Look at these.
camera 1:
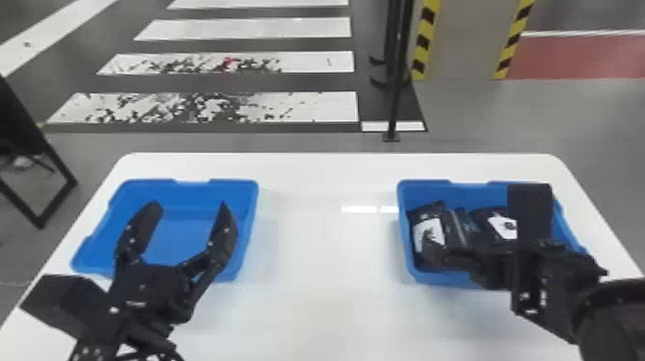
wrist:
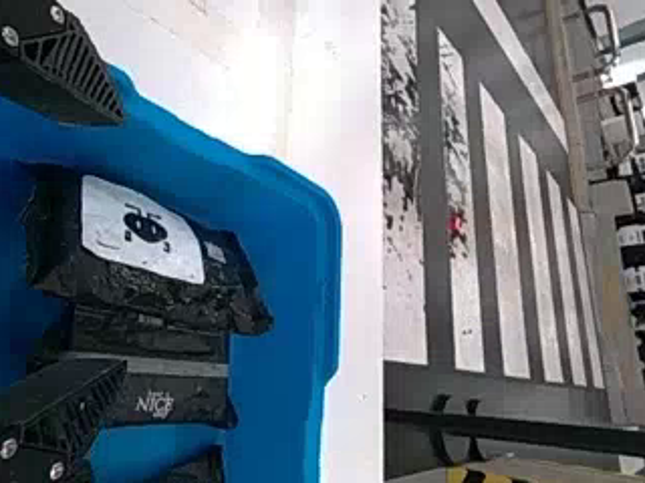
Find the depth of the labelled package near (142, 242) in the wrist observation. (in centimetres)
22.6
